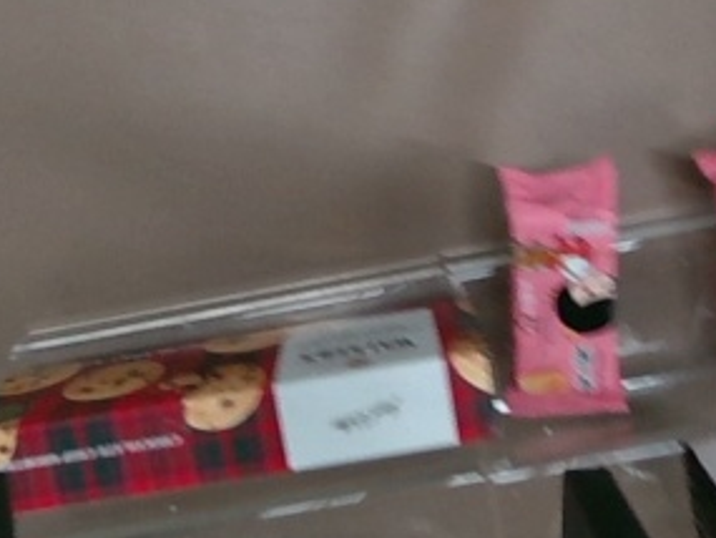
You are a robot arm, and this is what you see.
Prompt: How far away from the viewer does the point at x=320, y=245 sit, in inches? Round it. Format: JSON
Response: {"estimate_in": 21}

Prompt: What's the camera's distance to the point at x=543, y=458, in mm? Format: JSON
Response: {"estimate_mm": 543}

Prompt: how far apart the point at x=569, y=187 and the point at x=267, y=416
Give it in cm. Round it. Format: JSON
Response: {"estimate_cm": 18}

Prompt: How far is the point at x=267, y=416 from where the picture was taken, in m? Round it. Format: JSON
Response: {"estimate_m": 0.43}

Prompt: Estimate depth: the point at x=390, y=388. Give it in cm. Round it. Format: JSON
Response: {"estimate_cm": 42}

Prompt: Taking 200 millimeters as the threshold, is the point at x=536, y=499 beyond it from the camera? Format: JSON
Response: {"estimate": true}

